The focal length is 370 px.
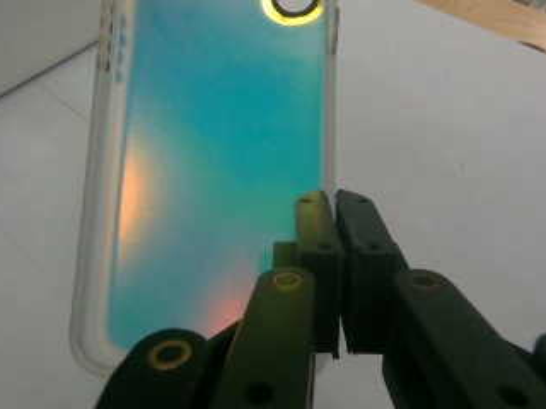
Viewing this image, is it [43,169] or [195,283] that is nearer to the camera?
[195,283]

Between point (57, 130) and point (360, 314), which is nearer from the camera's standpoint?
point (360, 314)

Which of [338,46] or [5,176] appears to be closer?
[5,176]

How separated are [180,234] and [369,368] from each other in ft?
0.47

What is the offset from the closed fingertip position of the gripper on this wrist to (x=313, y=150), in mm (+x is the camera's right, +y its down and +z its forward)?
(-4, -23, 1)

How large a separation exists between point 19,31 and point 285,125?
0.29 meters

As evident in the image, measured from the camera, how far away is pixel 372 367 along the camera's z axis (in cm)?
19.5

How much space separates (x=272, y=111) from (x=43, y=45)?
29.5cm

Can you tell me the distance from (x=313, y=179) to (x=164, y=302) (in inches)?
2.13

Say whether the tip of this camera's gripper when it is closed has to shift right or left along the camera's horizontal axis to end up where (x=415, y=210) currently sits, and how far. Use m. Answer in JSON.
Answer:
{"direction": "right", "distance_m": 0.079}

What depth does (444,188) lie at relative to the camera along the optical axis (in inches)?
9.74

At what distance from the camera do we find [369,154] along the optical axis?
0.27m

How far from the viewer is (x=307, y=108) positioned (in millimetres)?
115

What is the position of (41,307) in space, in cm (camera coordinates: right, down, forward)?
(-13.6, 6.1, 22.7)

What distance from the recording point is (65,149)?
0.950ft

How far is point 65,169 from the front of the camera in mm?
279

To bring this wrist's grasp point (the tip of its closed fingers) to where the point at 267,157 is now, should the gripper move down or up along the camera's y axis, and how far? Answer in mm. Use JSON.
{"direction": "up", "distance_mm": 20}

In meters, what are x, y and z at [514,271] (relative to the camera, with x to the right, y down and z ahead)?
(0.146, 0.041, 0.214)

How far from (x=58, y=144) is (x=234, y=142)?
239 millimetres

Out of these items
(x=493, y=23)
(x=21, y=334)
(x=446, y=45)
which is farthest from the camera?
(x=493, y=23)

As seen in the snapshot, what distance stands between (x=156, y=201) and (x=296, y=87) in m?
0.06

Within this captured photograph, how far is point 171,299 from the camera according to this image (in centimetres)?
10.1

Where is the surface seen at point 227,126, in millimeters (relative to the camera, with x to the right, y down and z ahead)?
(-13, -23, 111)

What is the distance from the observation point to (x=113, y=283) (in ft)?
0.34

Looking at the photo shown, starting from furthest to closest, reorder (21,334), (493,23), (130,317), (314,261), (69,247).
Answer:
(493,23)
(69,247)
(21,334)
(130,317)
(314,261)

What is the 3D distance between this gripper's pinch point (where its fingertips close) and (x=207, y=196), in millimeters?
36

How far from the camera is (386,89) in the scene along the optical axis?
0.982 feet
